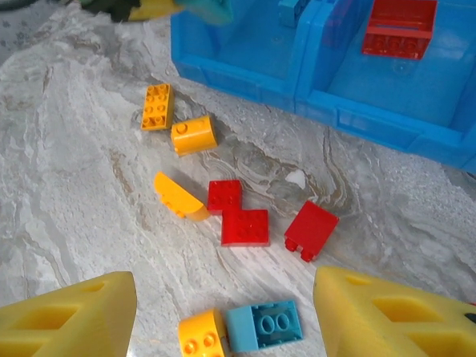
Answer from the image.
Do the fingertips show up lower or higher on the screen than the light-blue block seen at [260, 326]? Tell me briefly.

In the picture, the fingertips appear higher than the light-blue block seen at [260, 326].

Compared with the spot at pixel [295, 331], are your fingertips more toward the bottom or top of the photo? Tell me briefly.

The fingertips are nearer the top of the photo than the spot at pixel [295, 331].

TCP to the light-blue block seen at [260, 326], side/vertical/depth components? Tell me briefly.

3 centimetres right, 15 centimetres down and 10 centimetres forward.

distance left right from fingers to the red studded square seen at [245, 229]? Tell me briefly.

Maybe 2 centimetres right.

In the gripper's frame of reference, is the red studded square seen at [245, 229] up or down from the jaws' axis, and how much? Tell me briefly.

The gripper should go 11 centimetres down.

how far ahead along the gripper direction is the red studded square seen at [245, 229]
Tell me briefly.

17 centimetres ahead.

